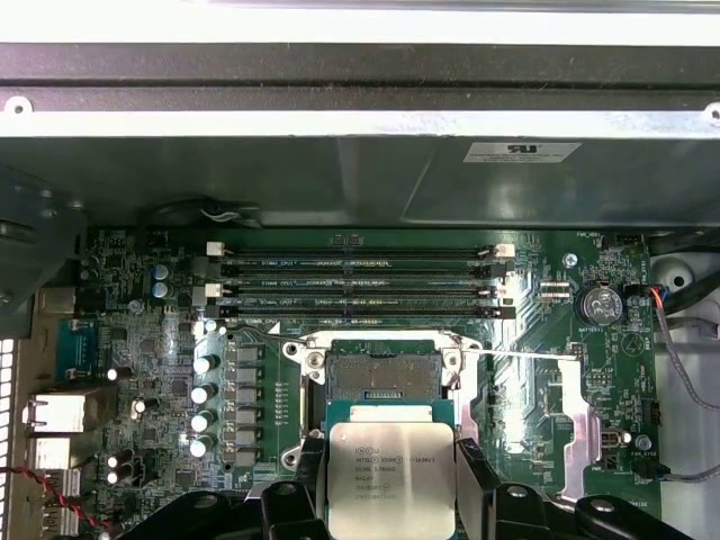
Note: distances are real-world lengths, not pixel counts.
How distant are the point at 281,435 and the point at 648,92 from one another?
0.207 m

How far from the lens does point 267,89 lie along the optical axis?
3.41 inches

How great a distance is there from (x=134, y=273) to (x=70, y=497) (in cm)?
11.2

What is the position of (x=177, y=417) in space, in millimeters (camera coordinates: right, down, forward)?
(-93, 73, 228)

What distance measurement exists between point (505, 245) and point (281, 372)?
0.130 m

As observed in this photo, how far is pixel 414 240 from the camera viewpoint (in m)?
0.233

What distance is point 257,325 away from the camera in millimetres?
231

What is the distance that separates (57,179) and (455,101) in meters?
0.141

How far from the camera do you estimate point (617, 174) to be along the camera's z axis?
0.485 feet

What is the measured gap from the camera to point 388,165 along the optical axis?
14.2cm

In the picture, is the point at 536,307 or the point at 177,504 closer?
the point at 177,504

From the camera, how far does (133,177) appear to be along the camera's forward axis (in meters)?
0.157

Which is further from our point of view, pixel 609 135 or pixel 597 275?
pixel 597 275

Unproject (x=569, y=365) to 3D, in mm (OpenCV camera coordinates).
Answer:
(85, 36, 180)

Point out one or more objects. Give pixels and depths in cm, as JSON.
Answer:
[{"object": "cpu", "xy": [390, 466], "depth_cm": 14.9}]

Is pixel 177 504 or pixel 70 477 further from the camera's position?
pixel 70 477

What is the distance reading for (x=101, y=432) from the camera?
0.225 m

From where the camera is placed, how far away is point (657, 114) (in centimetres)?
8.7
